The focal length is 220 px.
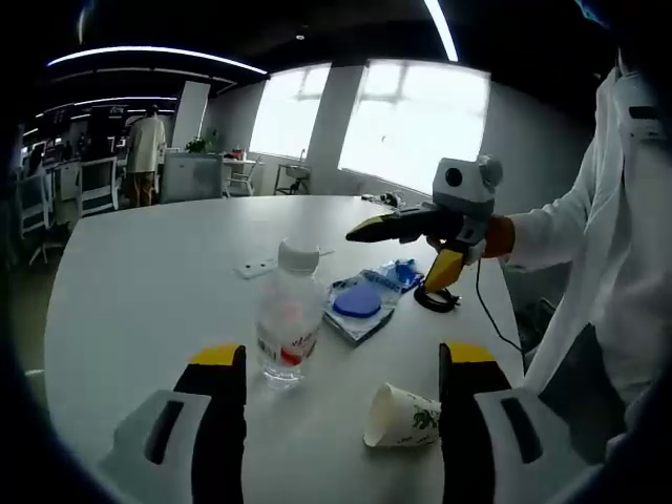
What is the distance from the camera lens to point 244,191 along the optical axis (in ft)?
8.24

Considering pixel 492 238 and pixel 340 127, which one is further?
pixel 340 127

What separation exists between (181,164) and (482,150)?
2.73m

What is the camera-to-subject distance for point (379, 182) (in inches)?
105.04

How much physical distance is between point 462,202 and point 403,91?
2881 millimetres

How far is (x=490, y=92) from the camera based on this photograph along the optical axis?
5.239ft

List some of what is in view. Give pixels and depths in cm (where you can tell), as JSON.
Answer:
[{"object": "clear plastic bottle", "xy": [288, 315]}, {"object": "tipped paper cup", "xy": [403, 417], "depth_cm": 15.4}]

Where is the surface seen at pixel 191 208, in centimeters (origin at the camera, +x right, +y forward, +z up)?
(-56.1, 67.2, 15.6)

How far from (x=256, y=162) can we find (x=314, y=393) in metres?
2.85

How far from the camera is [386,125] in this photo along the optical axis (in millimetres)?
2472

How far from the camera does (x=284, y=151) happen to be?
11.516 ft

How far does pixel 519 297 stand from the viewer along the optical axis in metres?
1.91

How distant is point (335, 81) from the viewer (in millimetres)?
2659

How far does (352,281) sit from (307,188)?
9.797ft

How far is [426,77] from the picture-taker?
2.00m

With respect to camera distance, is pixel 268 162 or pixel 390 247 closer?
pixel 390 247

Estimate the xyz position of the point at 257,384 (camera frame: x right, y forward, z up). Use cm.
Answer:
(-9.9, 20.9, -15.6)

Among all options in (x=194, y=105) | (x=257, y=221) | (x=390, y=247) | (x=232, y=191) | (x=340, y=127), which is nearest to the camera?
(x=257, y=221)
